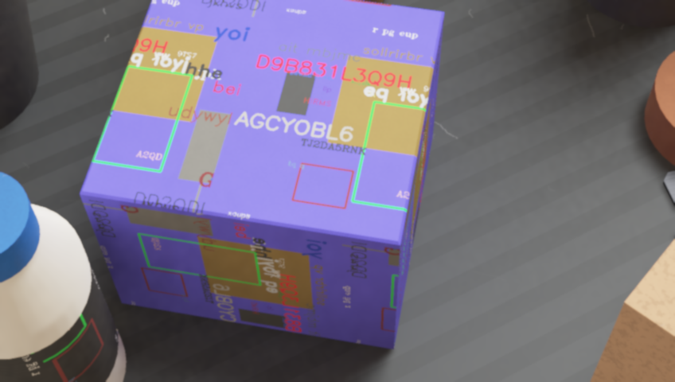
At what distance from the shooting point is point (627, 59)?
46.3 cm

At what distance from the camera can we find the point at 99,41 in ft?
1.55

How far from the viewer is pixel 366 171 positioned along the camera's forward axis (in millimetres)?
346

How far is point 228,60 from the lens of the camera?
371mm

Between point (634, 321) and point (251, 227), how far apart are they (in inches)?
5.90

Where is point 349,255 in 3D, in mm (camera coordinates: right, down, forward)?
(4, 20, 344)

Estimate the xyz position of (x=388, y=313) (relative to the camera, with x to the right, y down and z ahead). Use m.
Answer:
(0.017, 0.040, 0.372)

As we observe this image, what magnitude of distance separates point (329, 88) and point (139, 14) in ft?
0.48

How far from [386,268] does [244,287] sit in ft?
0.18

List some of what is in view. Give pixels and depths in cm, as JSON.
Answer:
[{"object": "box", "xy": [270, 162], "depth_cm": 34.9}]

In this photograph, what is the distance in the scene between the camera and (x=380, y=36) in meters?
0.38

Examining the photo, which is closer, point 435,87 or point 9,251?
point 9,251

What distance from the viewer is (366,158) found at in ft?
1.15

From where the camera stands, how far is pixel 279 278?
0.37 metres

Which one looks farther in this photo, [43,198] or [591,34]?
[591,34]

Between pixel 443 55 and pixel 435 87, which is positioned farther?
pixel 443 55

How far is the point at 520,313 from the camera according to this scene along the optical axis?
0.40 m
